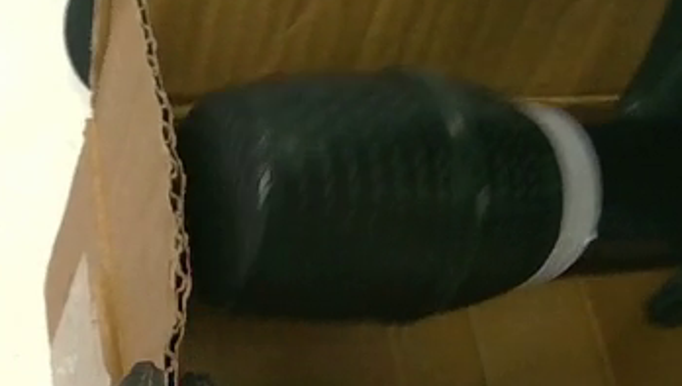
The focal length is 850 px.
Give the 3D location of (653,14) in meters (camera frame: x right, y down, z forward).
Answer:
(0.080, -0.045, 0.243)

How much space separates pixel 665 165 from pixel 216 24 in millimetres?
103

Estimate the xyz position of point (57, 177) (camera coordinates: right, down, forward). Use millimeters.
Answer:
(-175, -10, 508)

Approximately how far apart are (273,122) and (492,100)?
0.045 m

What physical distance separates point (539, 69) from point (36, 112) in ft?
1.208

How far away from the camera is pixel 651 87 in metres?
0.202

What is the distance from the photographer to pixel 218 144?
0.138m

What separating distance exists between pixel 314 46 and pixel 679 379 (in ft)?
0.535

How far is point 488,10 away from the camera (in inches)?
9.15

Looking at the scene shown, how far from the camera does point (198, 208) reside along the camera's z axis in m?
0.140

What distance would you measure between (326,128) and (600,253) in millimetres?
70

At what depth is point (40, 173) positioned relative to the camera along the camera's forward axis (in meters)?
0.512

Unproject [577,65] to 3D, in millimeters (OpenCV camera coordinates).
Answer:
(63, -34, 250)

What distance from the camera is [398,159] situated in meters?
0.139

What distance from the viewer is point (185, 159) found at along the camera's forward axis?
144 millimetres

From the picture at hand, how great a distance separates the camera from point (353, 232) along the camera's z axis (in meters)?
0.135

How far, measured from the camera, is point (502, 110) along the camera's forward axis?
0.158 meters

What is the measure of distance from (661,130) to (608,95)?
2.53 inches
